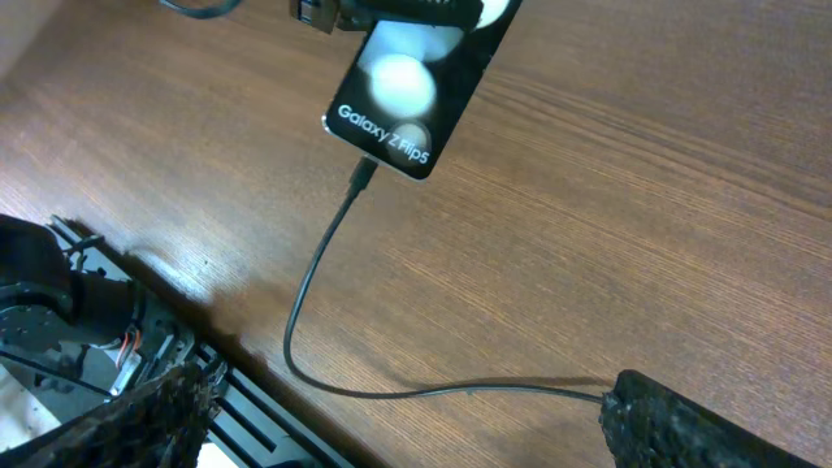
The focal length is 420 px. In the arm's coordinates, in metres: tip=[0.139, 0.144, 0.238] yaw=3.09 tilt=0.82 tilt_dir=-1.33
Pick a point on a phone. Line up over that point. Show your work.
Phone: at (414, 76)
Going straight down, the gripper lands at: (507, 386)
Offset right in the image ≈ -0.030 m
Offset up in the image ≈ 0.172 m
Image right, in the arm's axes = (cos(yaw), sin(yaw)) = (cos(3.09), sin(3.09)) = (-0.999, 0.052)
Image up, in the arm's axes = (-sin(yaw), cos(yaw)) = (-0.052, -0.999)
Move = offset right · image right + offset up · image up = -0.030 · (-0.999, 0.052) + 0.172 · (-0.052, -0.999) = (0.021, -0.173) m
Target = tip + move = (0.139, 0.144) + (0.021, -0.173) = (0.160, -0.029) m
Length of the move = √(0.021² + (-0.173)²) = 0.174 m
Already lined up (within 0.02 m)? 0.174 ≥ 0.02, so no
